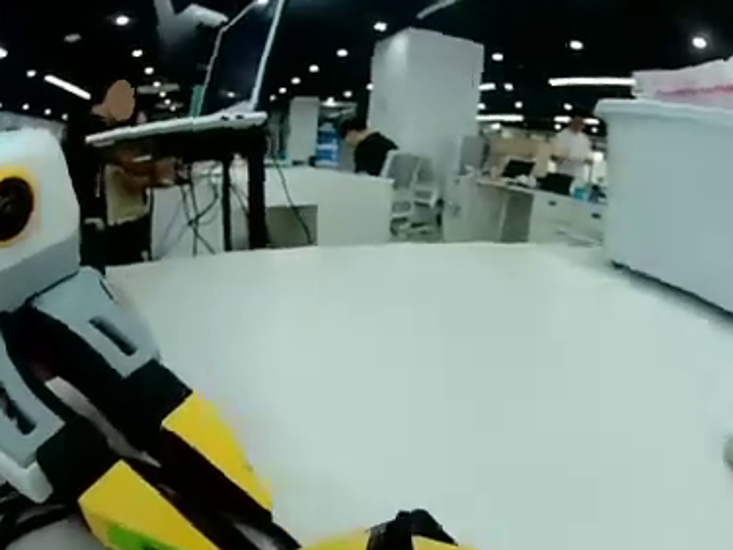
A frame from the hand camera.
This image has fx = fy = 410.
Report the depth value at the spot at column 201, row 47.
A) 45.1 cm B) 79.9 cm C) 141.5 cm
C
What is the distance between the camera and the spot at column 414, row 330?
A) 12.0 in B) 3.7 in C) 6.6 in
A
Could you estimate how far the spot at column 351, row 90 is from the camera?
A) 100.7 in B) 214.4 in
B
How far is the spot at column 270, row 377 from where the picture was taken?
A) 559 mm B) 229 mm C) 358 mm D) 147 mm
B
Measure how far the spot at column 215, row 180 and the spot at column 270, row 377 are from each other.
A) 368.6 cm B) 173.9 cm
B
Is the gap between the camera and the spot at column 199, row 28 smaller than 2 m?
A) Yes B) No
A
